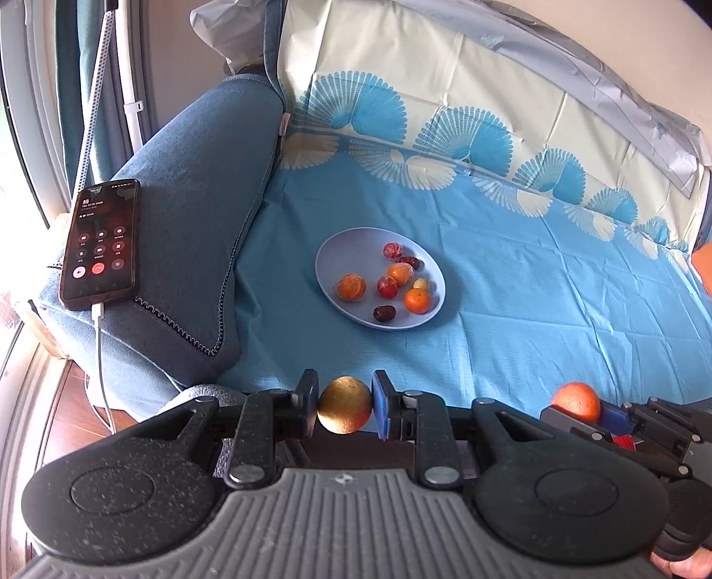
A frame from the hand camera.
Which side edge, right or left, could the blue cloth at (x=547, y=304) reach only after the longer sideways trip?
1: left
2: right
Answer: 1: left
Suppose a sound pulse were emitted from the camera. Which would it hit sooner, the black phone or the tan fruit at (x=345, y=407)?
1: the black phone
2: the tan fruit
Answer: 2: the tan fruit
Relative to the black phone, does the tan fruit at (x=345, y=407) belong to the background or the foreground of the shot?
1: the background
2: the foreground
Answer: 2: the foreground
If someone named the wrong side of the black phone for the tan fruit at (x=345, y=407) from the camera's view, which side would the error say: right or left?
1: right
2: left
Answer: 2: left
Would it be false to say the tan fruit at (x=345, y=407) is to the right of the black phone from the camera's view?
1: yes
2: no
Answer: 2: no
